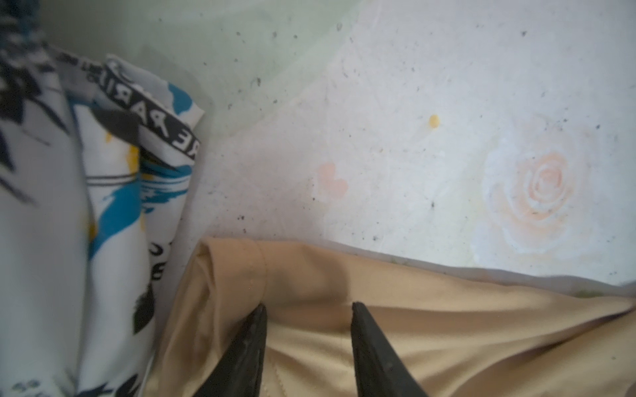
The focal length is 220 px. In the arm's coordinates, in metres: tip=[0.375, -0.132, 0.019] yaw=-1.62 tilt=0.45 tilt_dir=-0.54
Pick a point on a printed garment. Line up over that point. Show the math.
Printed garment: pixel (113, 206)
Going straight down, the gripper lands at: (305, 313)
Gap right in the image ~ -0.057 m
Gap up in the image ~ 0.049 m
Image right, in the arm's axes = (cos(yaw), sin(yaw)) = (cos(-1.62), sin(-1.62)) = (-0.049, -0.999)
Image up, in the arm's axes = (-sin(yaw), cos(yaw)) = (0.999, -0.049)
Move = gap right * image right + gap up * image up = -0.057 * (-0.049, -0.999) + 0.049 * (0.999, -0.049) = (0.052, 0.055) m
Target = tip + move = (0.375, -0.132) + (0.052, 0.055) = (0.427, -0.077) m
Distance to move = sqrt(0.052**2 + 0.055**2) = 0.076 m
Lined up to begin with (within 0.02 m)? 0.076 >= 0.02, so no
